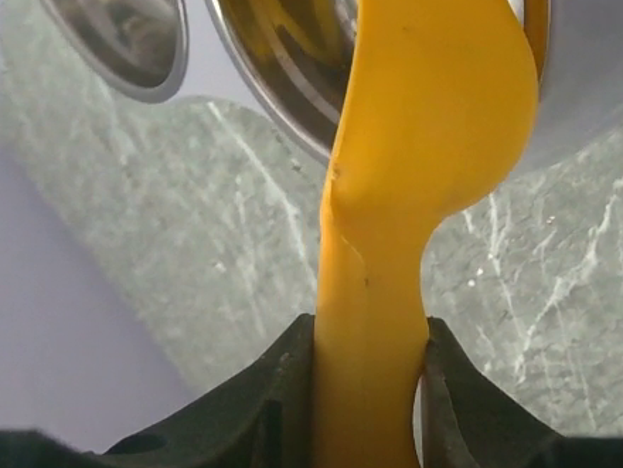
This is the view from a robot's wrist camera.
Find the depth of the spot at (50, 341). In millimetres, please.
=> 780 millimetres
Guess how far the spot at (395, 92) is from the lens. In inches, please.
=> 5 inches
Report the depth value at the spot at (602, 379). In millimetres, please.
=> 259 millimetres
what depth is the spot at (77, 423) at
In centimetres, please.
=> 77 centimetres
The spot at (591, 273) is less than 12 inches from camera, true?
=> yes
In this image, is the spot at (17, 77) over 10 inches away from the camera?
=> yes
